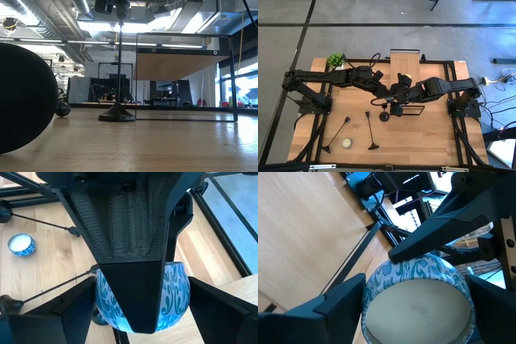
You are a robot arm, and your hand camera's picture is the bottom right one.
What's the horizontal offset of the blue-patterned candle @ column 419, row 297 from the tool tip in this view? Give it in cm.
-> right by 0.1 centimetres
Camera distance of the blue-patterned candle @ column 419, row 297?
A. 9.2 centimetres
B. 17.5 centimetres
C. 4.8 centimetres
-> A. 9.2 centimetres
